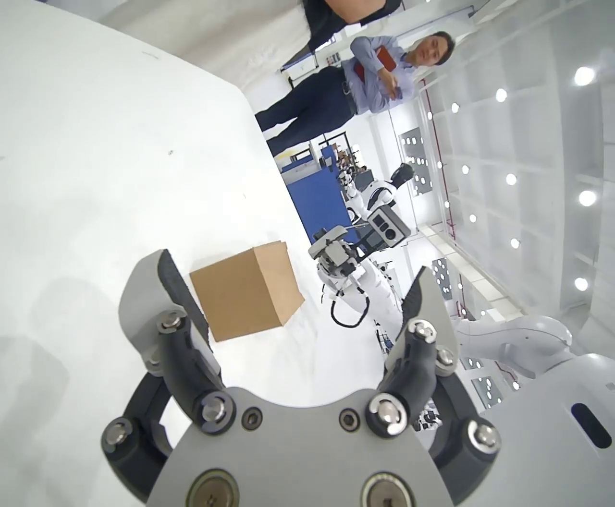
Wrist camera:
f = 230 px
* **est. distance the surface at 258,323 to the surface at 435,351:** 18.7 centimetres
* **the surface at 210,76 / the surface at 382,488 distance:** 57.9 centimetres
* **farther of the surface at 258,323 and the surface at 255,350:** The surface at 255,350
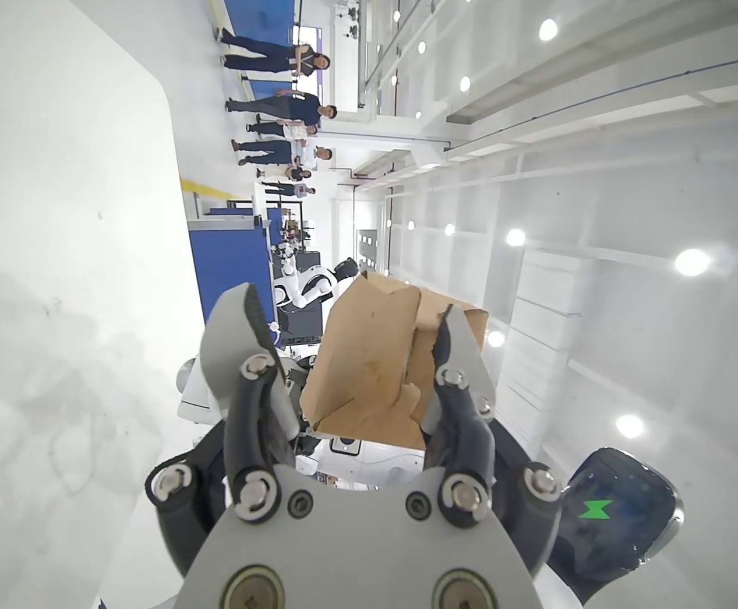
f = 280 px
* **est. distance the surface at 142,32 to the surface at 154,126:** 213.5 centimetres
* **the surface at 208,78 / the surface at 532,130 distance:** 378.2 centimetres
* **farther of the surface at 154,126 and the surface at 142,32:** The surface at 142,32
